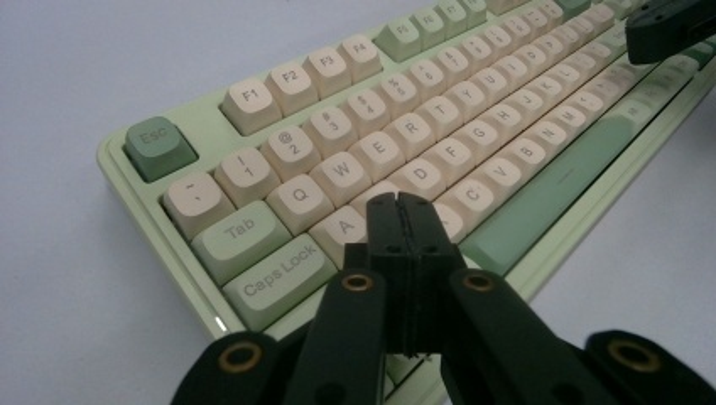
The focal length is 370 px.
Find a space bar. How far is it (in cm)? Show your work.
Position in the image: (500, 240)
Edge pixels: (536, 177), (567, 208)
Apparent span = sqrt((567 - 536)**2 + (208 - 177)**2) = 44 px
Real span ~ 1.7 cm
Distance = focal length * real span / apparent span = 370 * 1.7 / 44 = 14.3 cm
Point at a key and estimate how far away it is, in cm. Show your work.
Position in the image: (249, 233)
Edge pixels: (203, 264), (276, 216)
Apparent span = sqrt((276 - 203)**2 + (264 - 216)**2) = 87 px
Real span ~ 2.7 cm
Distance = focal length * real span / apparent span = 370 * 2.7 / 87 = 11.5 cm
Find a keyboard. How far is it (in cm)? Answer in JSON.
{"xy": [480, 107], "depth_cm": 17.0}
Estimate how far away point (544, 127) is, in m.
0.17
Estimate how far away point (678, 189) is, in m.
0.20
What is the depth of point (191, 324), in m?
0.13
